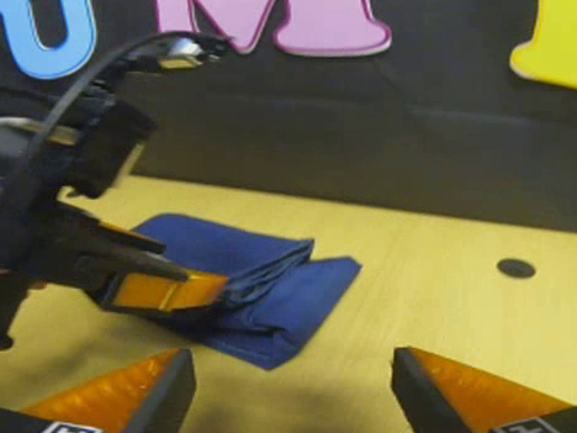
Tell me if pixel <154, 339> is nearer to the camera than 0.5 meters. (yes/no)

Yes

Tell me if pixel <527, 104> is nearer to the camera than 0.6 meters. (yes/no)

Yes

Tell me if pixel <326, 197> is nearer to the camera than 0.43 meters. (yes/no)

No

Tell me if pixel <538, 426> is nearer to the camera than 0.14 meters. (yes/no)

Yes

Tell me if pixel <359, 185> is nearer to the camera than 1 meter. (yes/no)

Yes

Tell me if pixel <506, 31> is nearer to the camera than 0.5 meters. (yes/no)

Yes

